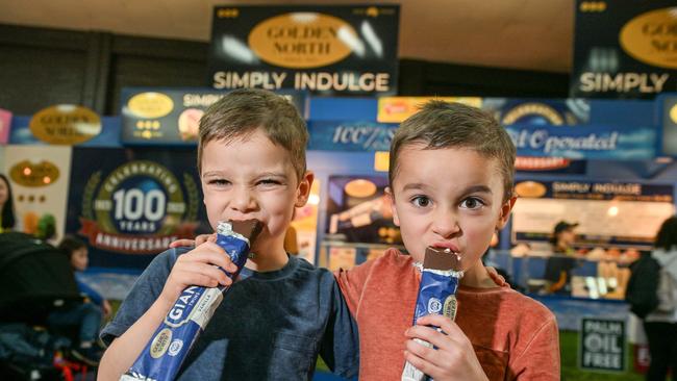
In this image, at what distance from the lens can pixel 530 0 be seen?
22.9ft

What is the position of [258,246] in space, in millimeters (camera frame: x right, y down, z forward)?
(-157, 110, 1229)

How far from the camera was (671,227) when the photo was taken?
15.8 feet

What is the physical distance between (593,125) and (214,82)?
3.57 meters

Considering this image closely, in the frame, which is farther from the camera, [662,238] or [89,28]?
[89,28]

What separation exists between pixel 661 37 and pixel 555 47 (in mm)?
2828

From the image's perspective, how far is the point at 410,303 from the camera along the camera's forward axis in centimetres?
128

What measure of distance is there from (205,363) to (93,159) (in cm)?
588

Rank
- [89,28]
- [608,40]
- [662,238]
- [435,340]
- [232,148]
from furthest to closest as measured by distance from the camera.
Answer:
1. [89,28]
2. [608,40]
3. [662,238]
4. [232,148]
5. [435,340]

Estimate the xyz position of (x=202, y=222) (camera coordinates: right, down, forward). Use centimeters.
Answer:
(-138, 32, 636)

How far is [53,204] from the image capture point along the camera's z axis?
21.8ft

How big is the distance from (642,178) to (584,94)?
4.42 ft

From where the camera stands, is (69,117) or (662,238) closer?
(662,238)

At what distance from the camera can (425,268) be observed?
3.36 ft

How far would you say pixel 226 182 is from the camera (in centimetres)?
119

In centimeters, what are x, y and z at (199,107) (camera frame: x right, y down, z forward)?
(-130, -78, 586)

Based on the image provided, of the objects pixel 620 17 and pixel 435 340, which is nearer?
pixel 435 340

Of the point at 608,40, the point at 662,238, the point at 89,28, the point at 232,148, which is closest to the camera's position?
the point at 232,148

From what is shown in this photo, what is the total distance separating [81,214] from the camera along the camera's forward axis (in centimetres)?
654

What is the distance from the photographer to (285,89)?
19.1 ft

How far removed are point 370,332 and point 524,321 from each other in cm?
31

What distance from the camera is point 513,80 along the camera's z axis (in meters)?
9.55

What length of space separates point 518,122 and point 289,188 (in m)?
4.60
